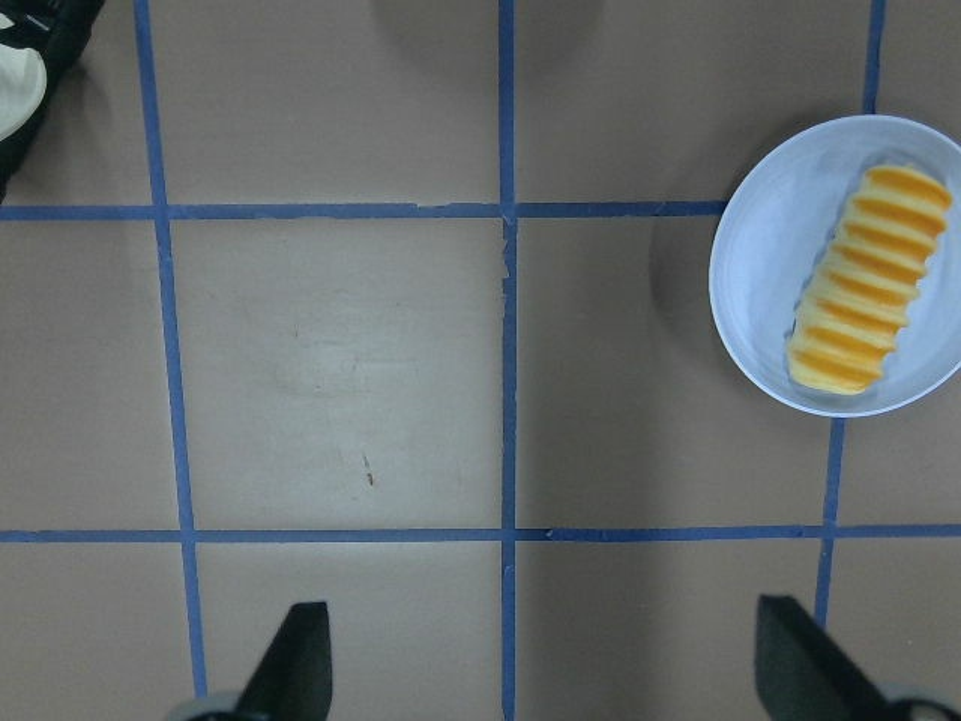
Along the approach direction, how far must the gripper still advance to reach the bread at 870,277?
293 millimetres along the approach axis.
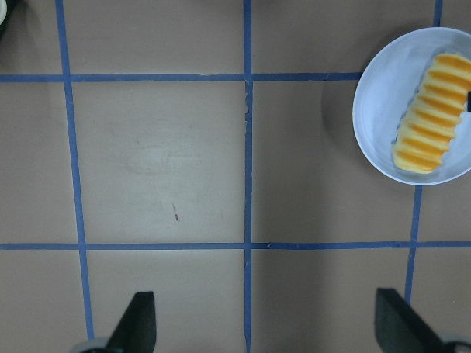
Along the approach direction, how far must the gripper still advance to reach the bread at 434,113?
292 millimetres along the approach axis.
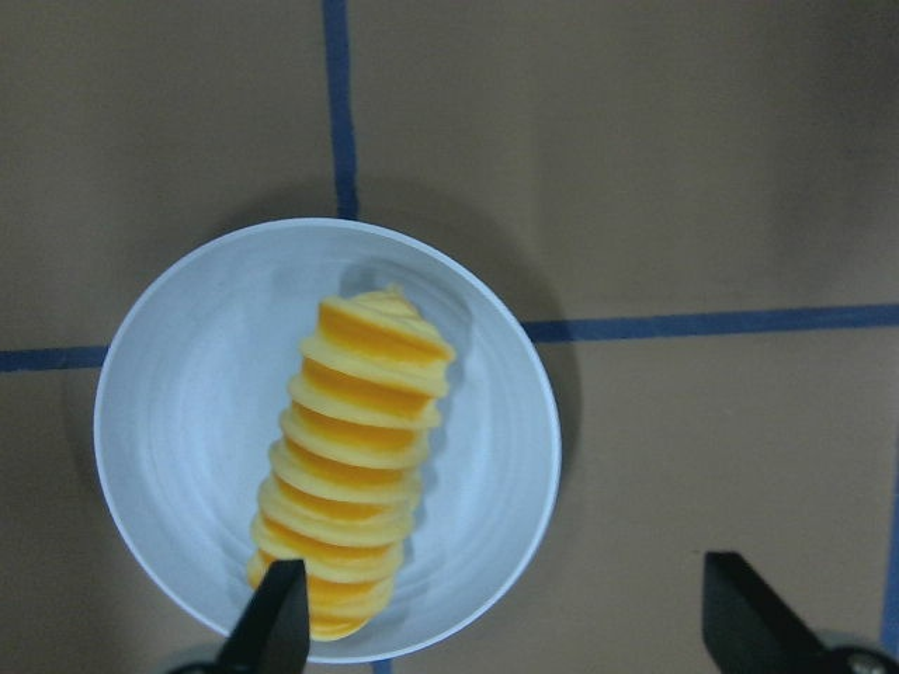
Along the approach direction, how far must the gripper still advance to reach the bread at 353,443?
94 millimetres along the approach axis.
